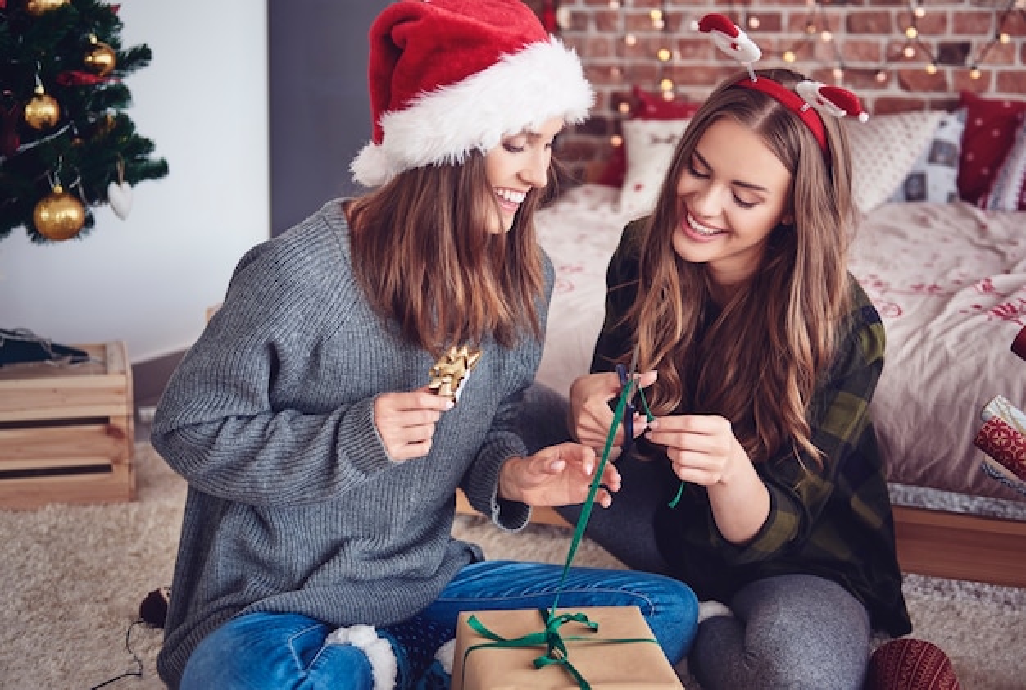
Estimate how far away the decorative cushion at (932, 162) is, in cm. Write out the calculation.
Edge pixels: (964, 109), (904, 201)
True size: about 35.0 cm
Size in the image = sqrt((964 - 904)^2 + (201 - 109)^2) = 110 px
Focal length: about 1070 px
Distance from the camera = focal length * true size / size in the image = 1070 * 35.0 / 110 = 340.5 cm
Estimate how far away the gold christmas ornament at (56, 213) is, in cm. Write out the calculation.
Edge pixels: (59, 186), (59, 241)
True size: about 11.0 cm
Size in the image = 241 - 186 = 55 px
Distance from the camera = focal length * true size / size in the image = 1070 * 11.0 / 55 = 214.0 cm
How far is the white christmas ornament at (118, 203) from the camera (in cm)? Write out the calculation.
Edge pixels: (122, 181), (122, 220)
True size: about 8.1 cm
Size in the image = 220 - 181 = 39 px
Distance from the camera = focal length * true size / size in the image = 1070 * 8.1 / 39 = 222.2 cm
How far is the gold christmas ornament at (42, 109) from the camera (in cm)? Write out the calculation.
Edge pixels: (53, 97), (30, 127)
True size: about 7.2 cm
Size in the image = sqrt((53 - 30)^2 + (127 - 97)^2) = 38 px
Distance from the camera = focal length * true size / size in the image = 1070 * 7.2 / 38 = 202.7 cm
